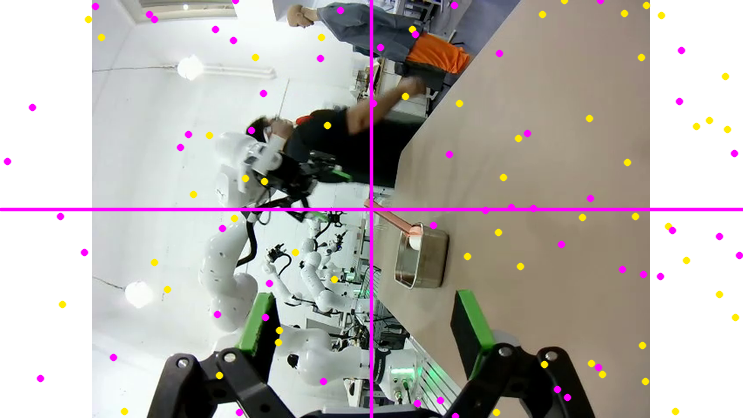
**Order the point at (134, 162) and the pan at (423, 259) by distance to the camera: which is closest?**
pan at (423, 259)

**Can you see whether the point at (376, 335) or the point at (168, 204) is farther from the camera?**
point at (168, 204)

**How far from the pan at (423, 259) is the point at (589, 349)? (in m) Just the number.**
0.36

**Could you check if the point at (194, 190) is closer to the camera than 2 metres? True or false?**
False

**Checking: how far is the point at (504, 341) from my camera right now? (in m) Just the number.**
0.10

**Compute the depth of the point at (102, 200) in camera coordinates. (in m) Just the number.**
3.37

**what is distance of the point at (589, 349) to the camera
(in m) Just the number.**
0.20

